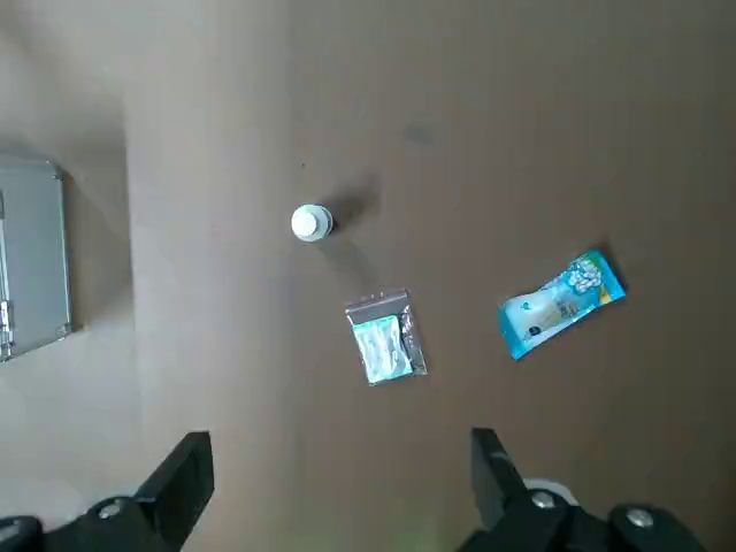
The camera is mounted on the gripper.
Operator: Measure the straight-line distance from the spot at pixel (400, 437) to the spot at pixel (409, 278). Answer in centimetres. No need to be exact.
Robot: 24
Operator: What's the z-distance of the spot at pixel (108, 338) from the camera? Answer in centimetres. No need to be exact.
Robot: 66
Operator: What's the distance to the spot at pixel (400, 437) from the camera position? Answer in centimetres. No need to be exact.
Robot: 66
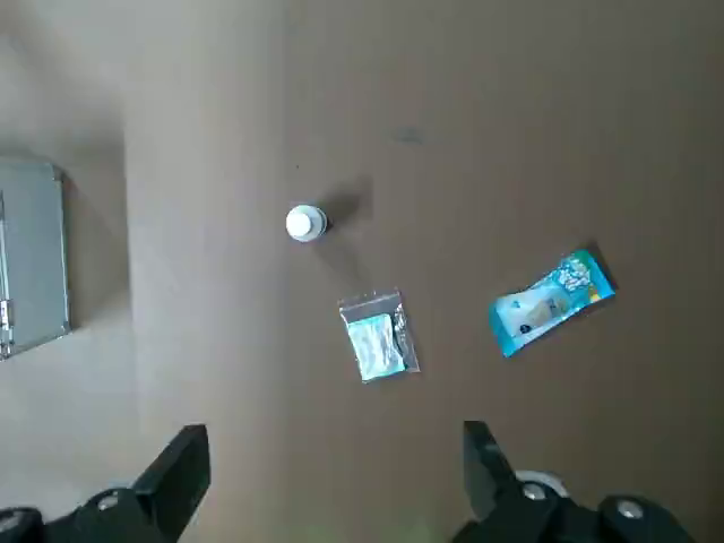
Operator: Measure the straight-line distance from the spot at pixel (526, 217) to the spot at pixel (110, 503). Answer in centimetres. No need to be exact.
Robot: 60
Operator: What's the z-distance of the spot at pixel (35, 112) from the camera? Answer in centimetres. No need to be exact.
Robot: 61
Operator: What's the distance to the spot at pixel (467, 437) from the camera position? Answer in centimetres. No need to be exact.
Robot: 13
